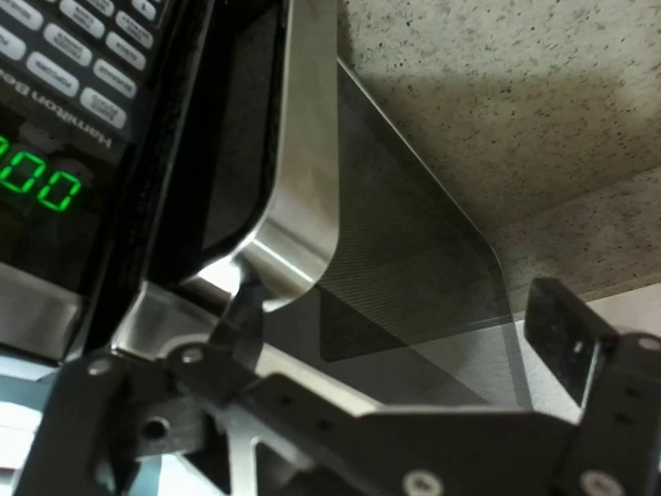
[request] Estimate how far the glossy black button panel @ [21, 131] lies from the surface at [279, 178] in the physical scene. Answer in cm. Round it.
[reply] 8
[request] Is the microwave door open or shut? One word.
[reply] Open
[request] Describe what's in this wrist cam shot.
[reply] A close-up of a Hamilton Beach microwave with its door ajar, showing a curved metal handle, a keypad with a green digital display, a speckled surface behind it, and dark gripper parts along the bottom.
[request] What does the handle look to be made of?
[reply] It looks like brushed metal, probably stainless steel.
